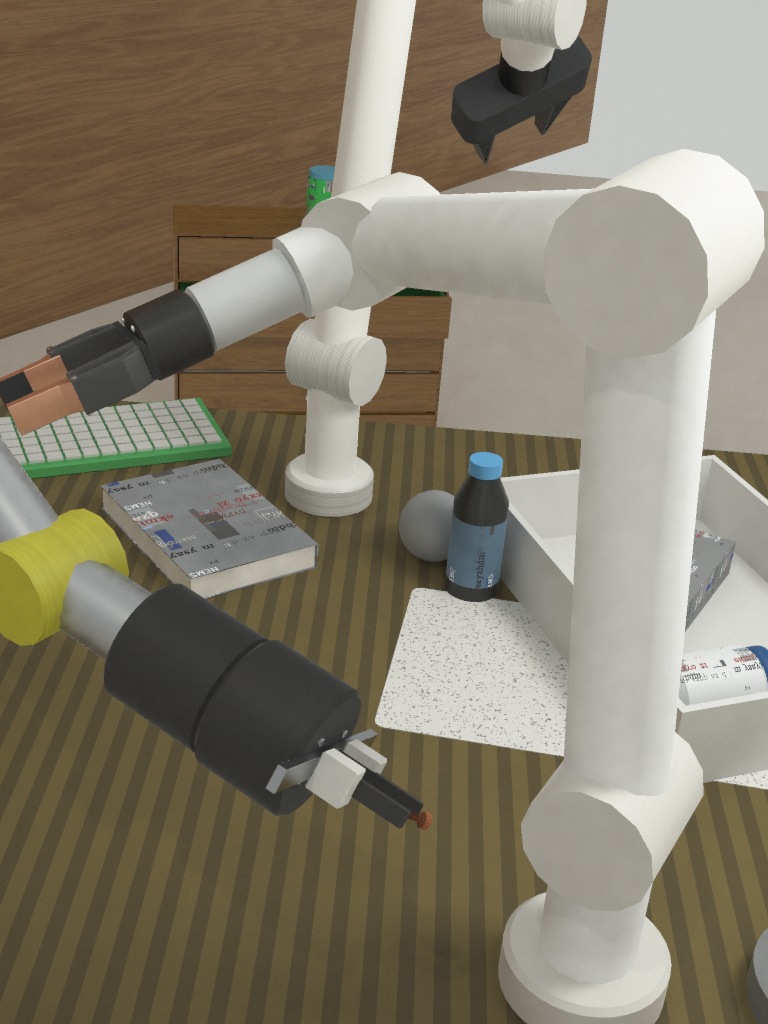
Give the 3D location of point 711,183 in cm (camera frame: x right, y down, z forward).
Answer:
(15.5, -15.6, 65.7)

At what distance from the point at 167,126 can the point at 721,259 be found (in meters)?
3.47

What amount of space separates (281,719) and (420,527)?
0.60 m

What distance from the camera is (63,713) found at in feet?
3.62

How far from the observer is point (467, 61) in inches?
196.52

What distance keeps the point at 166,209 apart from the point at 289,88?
0.60m

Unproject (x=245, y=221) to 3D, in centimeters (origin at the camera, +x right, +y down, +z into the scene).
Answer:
(-30.0, -62.9, 300.1)

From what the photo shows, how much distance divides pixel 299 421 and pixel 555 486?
14.34 inches

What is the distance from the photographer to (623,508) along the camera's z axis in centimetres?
70.6

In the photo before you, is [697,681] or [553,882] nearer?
[553,882]

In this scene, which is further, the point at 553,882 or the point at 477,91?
the point at 477,91

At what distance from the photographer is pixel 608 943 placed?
2.747 ft

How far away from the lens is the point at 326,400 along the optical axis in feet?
4.48

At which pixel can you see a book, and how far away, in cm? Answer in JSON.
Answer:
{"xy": [208, 528], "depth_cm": 132.3}

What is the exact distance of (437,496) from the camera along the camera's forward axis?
1.32m

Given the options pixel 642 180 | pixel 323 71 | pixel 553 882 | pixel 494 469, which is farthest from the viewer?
pixel 323 71

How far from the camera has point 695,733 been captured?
1053mm

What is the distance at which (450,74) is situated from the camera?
493.2cm
